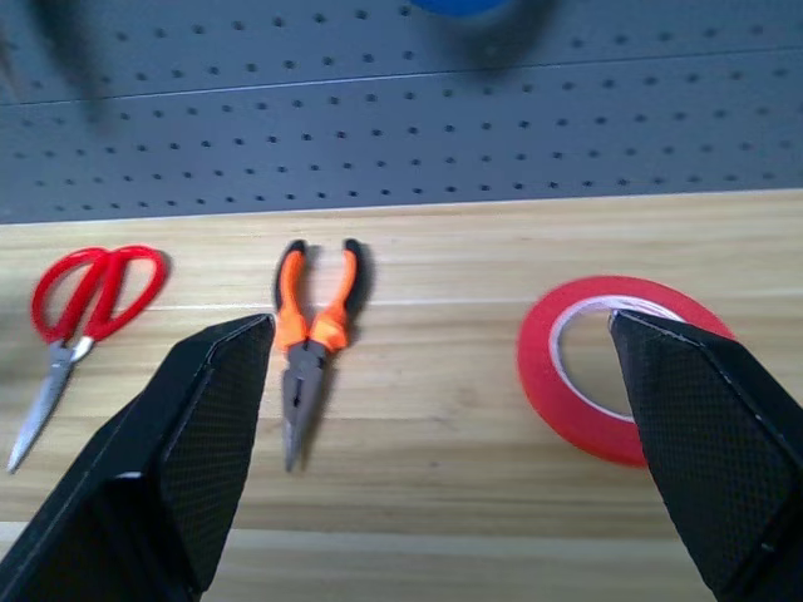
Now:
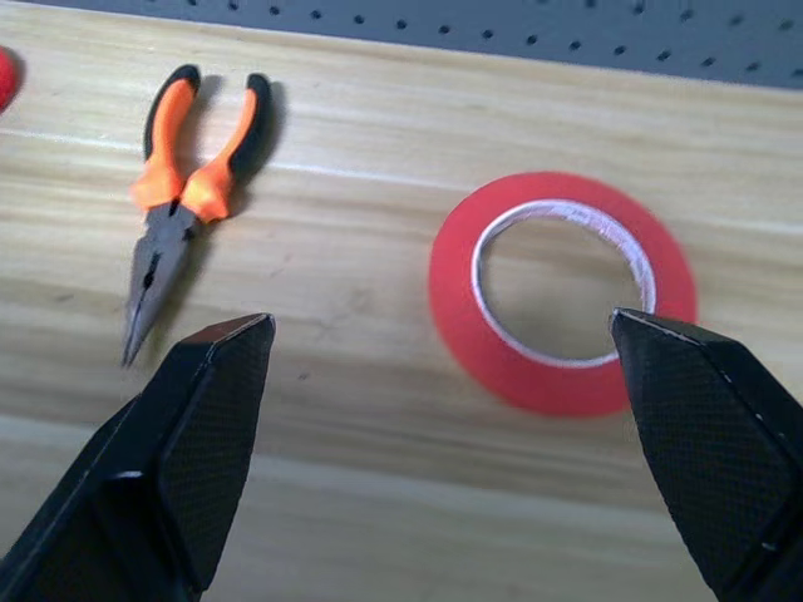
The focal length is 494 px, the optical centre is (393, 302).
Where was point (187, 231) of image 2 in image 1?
[320, 359]
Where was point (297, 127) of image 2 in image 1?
[386, 273]
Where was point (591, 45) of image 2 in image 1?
[600, 182]
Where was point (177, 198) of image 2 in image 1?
[307, 337]
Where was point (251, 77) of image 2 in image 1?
[346, 241]
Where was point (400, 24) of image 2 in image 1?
[450, 189]
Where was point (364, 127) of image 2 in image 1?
[438, 266]
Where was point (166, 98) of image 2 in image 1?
[286, 265]
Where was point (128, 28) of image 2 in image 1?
[243, 222]
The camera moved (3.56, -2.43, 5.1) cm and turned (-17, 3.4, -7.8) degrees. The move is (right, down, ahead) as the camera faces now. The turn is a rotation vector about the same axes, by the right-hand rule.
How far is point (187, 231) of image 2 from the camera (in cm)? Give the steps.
Same point in image 1: (320, 359)
Lens distortion: small
Corrected for the turn = (320, 359) rotated by (17, -3.4, 7.8) degrees = (291, 199)
Disparity in x = 291 - 187 = 104 px
Pixels from centre = 291 - 393 = -102 px
Depth = (focal length * move right - pixels from centre * move ahead) / disparity = (494 * 3.56 - (-102) * 5.1) / 104 = (1758.64 - (-520.2)) / 104 = 2278.84 / 104 = 21.9 cm
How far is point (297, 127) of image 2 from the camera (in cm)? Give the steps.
Same point in image 1: (386, 273)
Lens distortion: small
Corrected for the turn = (386, 273) rotated by (17, -3.4, 7.8) degrees = (370, 116)
Disparity in x = 370 - 297 = 73 px
Pixels from centre = 370 - 393 = -23 px
Depth = (focal length * move right - pixels from centre * move ahead) / disparity = (494 * 3.56 - (-23) * 5.1) / 73 = (1758.64 - (-117.3)) / 73 = 1875.94 / 73 = 25.7 cm
